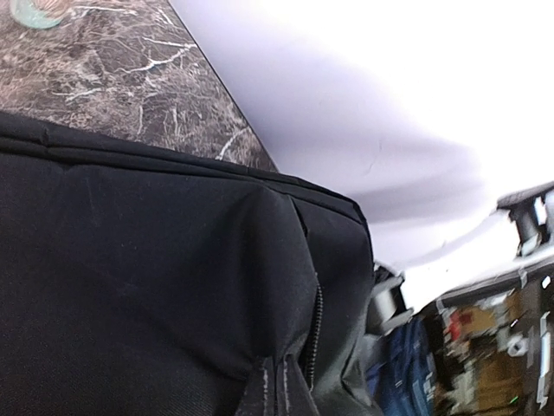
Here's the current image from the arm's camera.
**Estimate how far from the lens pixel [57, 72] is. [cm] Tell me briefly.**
Relative to the camera, pixel [57, 72] sits at a depth of 23.3 centimetres.

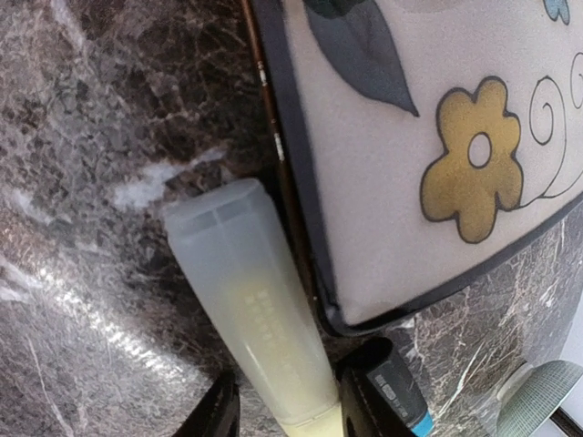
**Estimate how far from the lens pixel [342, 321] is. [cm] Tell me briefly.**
Relative to the camera, pixel [342, 321] sits at a depth of 7.2 centimetres.

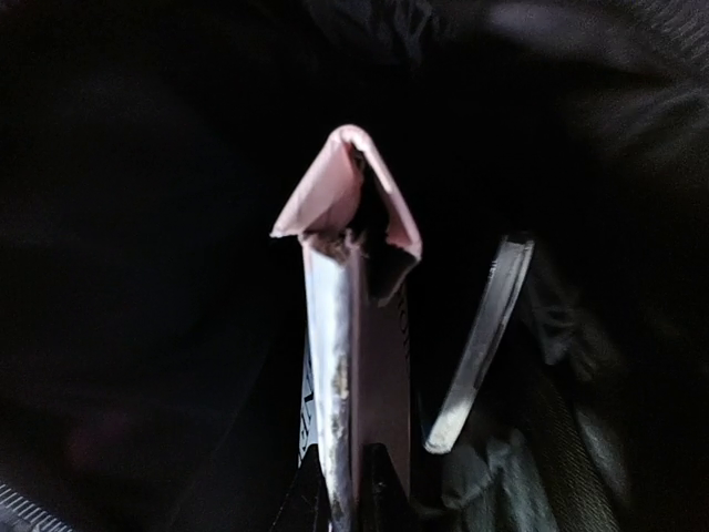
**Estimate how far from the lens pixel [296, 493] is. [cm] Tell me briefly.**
Relative to the camera, pixel [296, 493] sits at a depth of 6.8 centimetres.

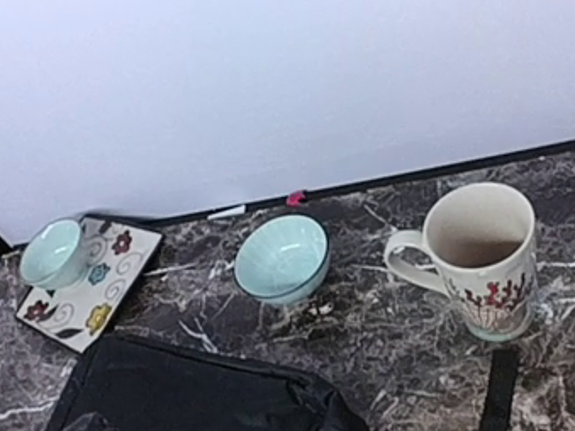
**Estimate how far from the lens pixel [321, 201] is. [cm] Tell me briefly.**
Relative to the camera, pixel [321, 201] sits at a depth of 75.1 centimetres.

